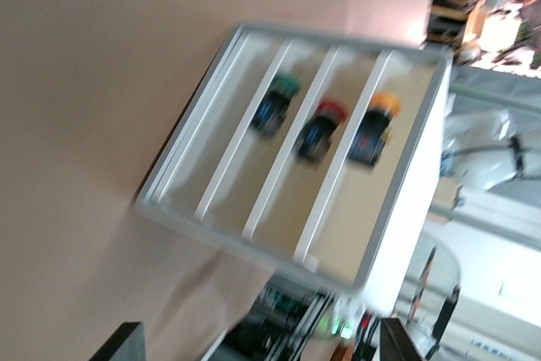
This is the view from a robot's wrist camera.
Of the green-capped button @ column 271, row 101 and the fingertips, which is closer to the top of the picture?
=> The green-capped button @ column 271, row 101
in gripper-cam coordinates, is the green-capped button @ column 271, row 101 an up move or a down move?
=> Up
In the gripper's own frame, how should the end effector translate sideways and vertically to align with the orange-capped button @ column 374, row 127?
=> Right: 4.0 inches, then up: 3.7 inches
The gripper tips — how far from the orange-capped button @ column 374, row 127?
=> Roughly 12.0 inches
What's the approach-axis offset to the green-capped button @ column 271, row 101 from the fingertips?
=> Roughly 13.1 inches
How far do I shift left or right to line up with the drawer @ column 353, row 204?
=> Right: 3.0 inches
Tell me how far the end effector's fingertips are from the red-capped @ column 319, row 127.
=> Roughly 13.0 inches
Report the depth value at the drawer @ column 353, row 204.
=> Roughly 16.2 inches
